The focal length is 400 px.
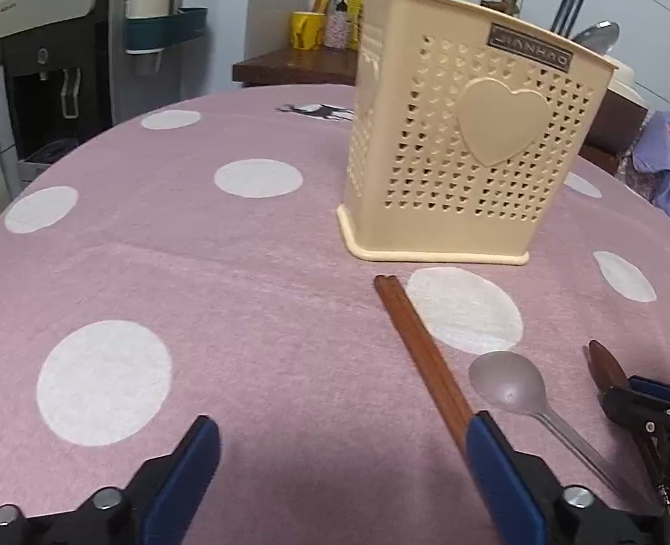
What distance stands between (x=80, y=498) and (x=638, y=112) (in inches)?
34.49

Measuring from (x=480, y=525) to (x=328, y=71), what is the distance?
74.2 centimetres

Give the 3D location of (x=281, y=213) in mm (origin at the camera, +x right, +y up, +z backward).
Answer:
(-37, 40, -267)

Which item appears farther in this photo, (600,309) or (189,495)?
(600,309)

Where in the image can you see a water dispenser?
(46, 73)

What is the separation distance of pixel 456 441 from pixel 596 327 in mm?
144

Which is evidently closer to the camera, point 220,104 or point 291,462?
point 291,462

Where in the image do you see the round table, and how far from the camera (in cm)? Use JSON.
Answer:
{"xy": [149, 267], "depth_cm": 21.1}

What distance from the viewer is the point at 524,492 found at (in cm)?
6.8

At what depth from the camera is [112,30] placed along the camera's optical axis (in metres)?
0.518

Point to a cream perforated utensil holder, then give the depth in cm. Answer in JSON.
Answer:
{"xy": [471, 138], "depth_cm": 19.0}

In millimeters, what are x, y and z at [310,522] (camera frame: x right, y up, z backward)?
(-9, -87, -118)

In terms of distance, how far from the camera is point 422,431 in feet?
0.500

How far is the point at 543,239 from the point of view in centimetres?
29.0

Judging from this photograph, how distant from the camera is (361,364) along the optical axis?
6.97 inches

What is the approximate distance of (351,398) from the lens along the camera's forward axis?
16.2cm

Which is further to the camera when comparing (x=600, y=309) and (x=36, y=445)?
(x=600, y=309)

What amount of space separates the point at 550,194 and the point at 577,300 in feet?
0.248

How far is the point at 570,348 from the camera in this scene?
19.9 cm

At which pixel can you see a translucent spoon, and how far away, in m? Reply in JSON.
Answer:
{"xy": [509, 384], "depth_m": 0.175}

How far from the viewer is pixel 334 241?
24.8 cm
